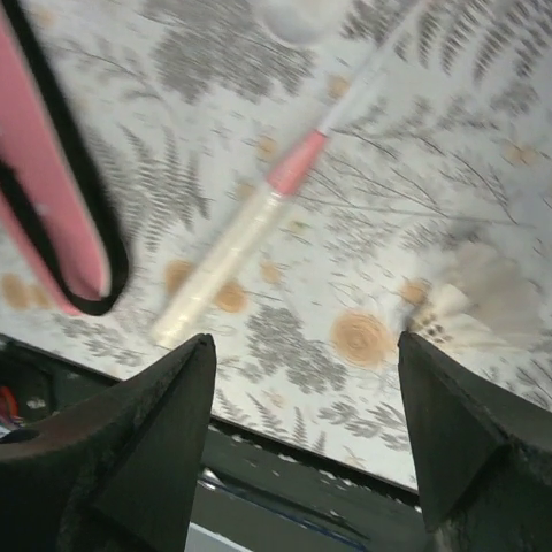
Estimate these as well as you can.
Ignoring sideways offset, the white shuttlecock at column 477, row 313 is ahead of the fingertips along the gripper's pointing direction by 98 mm.
Lining my fingers up with the white shuttlecock at column 477, row 313 takes a sideways move of 104 mm right.
